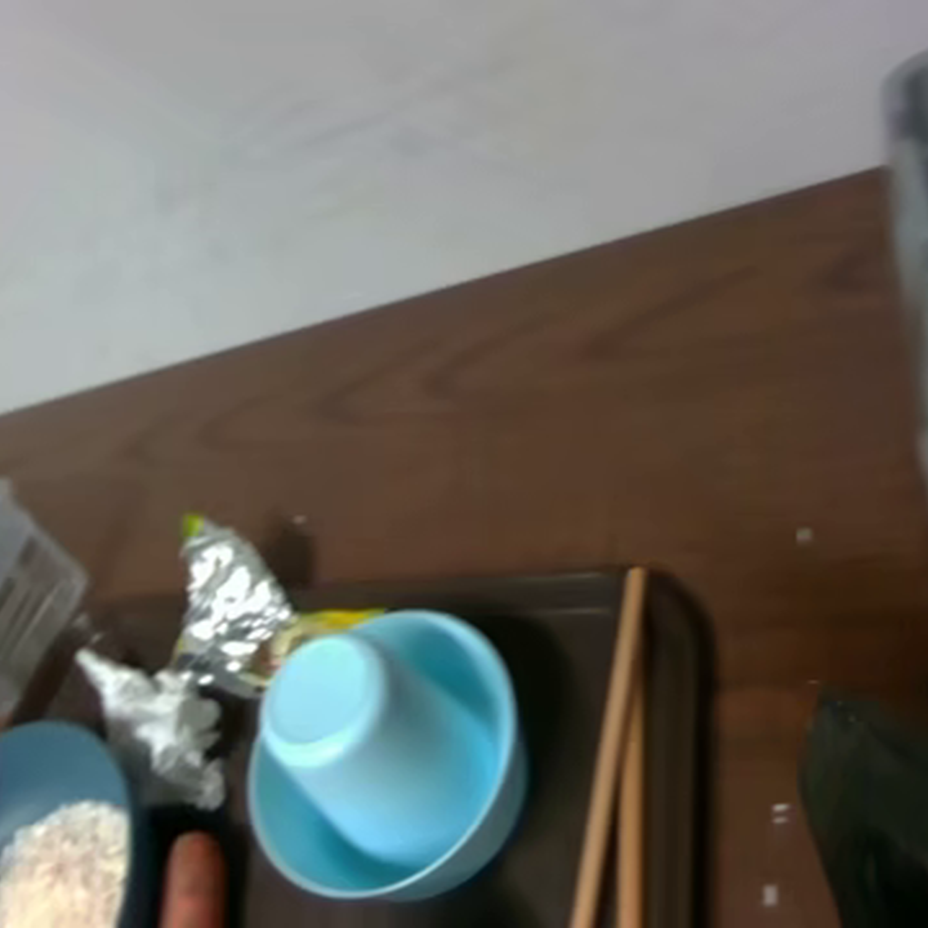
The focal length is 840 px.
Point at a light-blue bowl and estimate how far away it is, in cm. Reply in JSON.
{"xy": [426, 640], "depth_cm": 36.6}
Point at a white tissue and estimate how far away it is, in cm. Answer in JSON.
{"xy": [158, 710], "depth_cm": 44.8}
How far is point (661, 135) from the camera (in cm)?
50.3
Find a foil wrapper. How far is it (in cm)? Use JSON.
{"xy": [238, 617], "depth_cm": 46.5}
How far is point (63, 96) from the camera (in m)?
0.584
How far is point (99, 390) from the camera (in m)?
0.803
